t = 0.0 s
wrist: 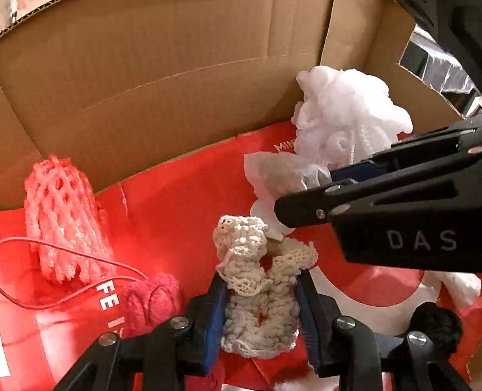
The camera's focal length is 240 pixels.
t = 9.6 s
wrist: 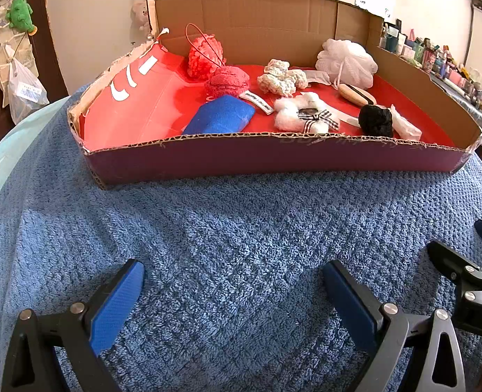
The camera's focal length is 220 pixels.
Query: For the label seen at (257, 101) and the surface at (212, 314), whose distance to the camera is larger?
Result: label seen at (257, 101)
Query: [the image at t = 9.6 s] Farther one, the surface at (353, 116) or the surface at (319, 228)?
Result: surface at (353, 116)
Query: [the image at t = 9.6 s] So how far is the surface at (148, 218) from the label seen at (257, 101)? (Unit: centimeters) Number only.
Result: 13.9
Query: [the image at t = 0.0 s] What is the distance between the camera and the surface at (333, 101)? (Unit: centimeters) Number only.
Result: 14.4
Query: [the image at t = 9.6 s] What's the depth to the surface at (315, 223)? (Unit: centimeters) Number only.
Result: 11.8
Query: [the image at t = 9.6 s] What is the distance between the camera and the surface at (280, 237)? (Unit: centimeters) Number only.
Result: 11.2
